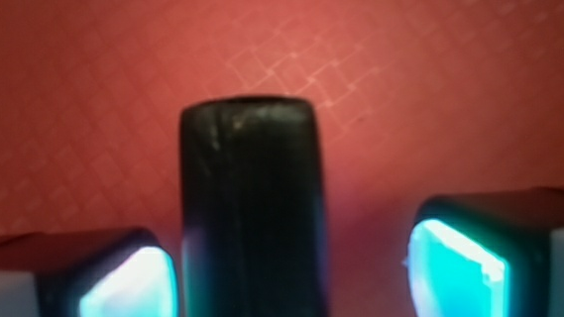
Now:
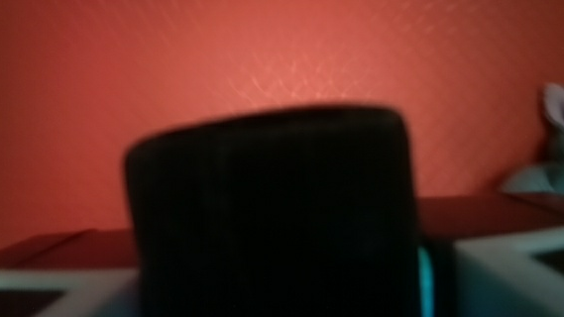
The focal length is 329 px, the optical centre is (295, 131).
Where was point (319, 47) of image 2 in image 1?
out of view
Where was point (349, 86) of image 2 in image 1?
[383, 18]
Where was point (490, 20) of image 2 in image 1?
out of view
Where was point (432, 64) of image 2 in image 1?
[519, 12]
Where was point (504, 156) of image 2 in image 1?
out of view
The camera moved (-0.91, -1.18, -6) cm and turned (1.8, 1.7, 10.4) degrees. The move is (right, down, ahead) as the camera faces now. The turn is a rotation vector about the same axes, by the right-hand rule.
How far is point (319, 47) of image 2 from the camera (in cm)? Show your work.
Match in image 1: out of view, so can't triangulate
Depth by eye ≈ 15.3 cm
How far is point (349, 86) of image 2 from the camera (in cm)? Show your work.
Match in image 1: (383, 18)
Lens distortion: small
Without the rotation = (383, 18) rotated by (-1.8, -1.7, -10.4) degrees = (351, 17)
Parallax in y = 17 − 86 = -69 px
Pixels from centre = 17 − 131 = -114 px
Depth = (focal length × move down − pixels from centre × move ahead) / parallax = (329 × (-1.18) − (-114) × (-6)) / (-69) = (-388.22 − 684) / (-69) = -1072.22 / (-69) = 15.5 cm
